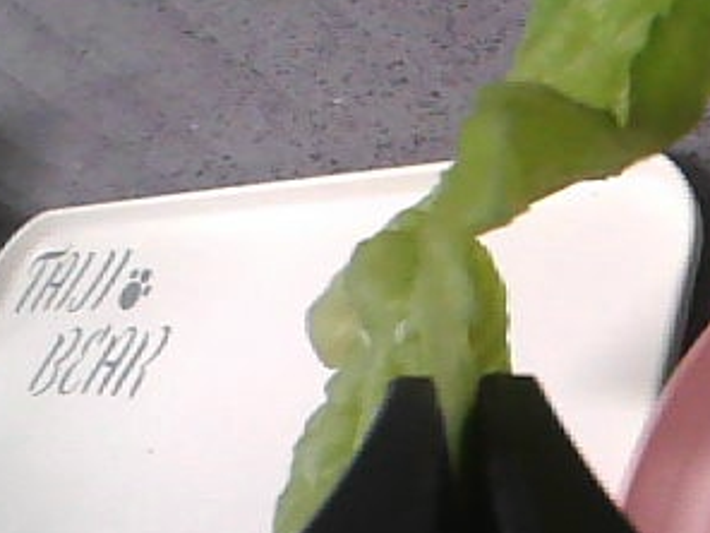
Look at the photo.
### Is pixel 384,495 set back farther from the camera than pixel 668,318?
nope

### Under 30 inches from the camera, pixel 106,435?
yep

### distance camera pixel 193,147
It's about 21.4 inches away.

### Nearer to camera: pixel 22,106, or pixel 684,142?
That's pixel 684,142.

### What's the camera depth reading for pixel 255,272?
Roughly 17.9 inches from the viewpoint.

